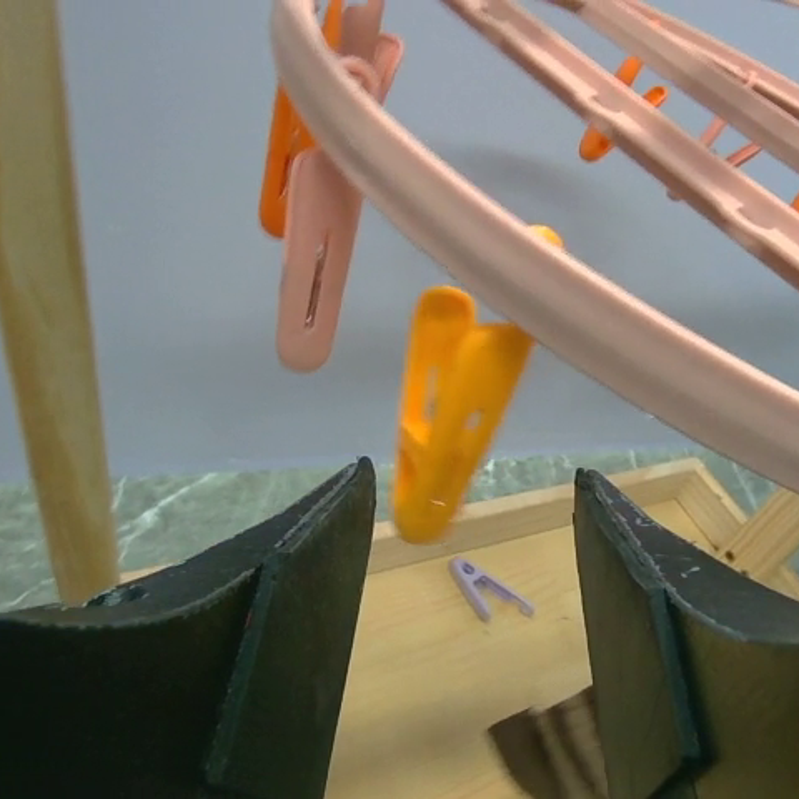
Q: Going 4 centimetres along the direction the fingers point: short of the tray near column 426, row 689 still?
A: Yep.
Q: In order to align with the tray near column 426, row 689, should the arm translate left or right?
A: Pretty sure it's left.
